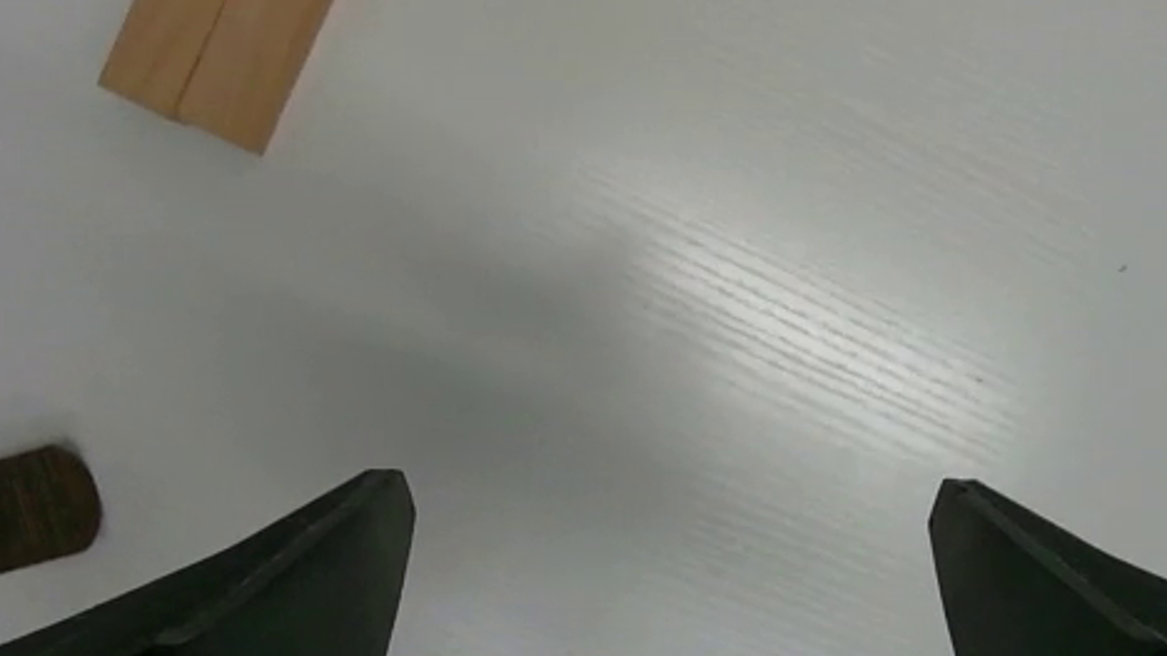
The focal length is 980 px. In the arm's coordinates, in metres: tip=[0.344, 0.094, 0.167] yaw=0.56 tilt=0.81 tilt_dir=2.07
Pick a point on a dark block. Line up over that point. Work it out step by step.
Dark block: pixel (33, 500)
Spot straight below the gripper: (633, 400)
Offset right in the image ≈ -0.187 m
Offset up in the image ≈ -0.028 m
Image right, in the arm's axes = (cos(yaw), sin(yaw)) = (cos(0.56), sin(0.56)) = (0.847, 0.531)
Image up, in the arm's axes = (-sin(yaw), cos(yaw)) = (-0.531, 0.847)
Move = offset right × image right + offset up × image up = -0.187 × (0.847, 0.531) + (-0.028) × (-0.531, 0.847) = (-0.144, -0.123) m
New position = tip + move = (0.344, 0.094) + (-0.144, -0.123) = (0.200, -0.029) m
Length of the move = √((-0.144)² + (-0.123)²) = 0.189 m
Lined up already (within 0.02 m)? 0.189 ≥ 0.02, so no
